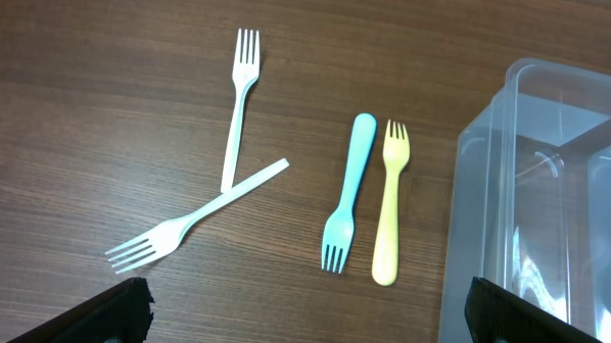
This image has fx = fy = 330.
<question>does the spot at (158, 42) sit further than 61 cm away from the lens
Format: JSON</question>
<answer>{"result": false}</answer>
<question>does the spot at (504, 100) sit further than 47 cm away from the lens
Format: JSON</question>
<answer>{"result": false}</answer>
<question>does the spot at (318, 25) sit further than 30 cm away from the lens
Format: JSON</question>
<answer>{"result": true}</answer>
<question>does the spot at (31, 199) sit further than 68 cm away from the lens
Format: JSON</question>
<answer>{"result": false}</answer>
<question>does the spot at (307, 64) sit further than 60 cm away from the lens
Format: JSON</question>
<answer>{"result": false}</answer>
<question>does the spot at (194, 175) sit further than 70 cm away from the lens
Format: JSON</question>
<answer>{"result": false}</answer>
